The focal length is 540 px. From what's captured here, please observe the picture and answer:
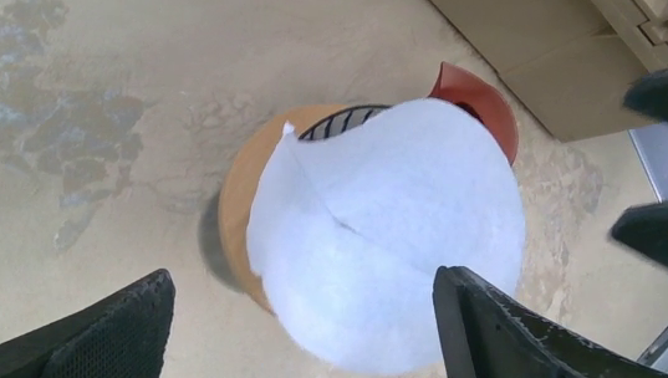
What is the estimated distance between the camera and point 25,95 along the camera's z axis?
1.161ft

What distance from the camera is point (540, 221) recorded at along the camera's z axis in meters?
0.535

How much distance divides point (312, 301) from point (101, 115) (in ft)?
0.852

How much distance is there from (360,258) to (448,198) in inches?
1.56

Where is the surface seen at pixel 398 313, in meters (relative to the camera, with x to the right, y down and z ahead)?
(0.023, 0.044, 0.190)

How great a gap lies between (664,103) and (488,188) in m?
0.072

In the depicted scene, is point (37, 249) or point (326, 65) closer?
point (37, 249)

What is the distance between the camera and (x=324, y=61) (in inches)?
17.91

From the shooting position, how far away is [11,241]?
0.339 m

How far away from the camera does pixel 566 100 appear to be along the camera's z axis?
49.6cm

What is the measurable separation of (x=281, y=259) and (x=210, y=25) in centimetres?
28.8

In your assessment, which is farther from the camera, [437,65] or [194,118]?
[437,65]

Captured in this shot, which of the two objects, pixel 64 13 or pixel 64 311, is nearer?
pixel 64 311

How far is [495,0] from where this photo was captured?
457 mm

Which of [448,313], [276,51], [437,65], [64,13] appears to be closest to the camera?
[448,313]

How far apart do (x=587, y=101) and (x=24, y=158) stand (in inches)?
18.01

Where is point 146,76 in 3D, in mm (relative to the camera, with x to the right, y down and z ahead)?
(-137, -82, 390)

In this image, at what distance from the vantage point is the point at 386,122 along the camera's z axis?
0.643 ft

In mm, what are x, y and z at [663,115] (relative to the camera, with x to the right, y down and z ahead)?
(125, -28, 199)

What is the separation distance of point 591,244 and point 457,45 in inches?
10.02

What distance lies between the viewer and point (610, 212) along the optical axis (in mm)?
581

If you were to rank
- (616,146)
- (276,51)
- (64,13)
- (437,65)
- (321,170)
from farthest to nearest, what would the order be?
(616,146), (437,65), (276,51), (64,13), (321,170)

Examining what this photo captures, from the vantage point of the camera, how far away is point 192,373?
37.3 cm
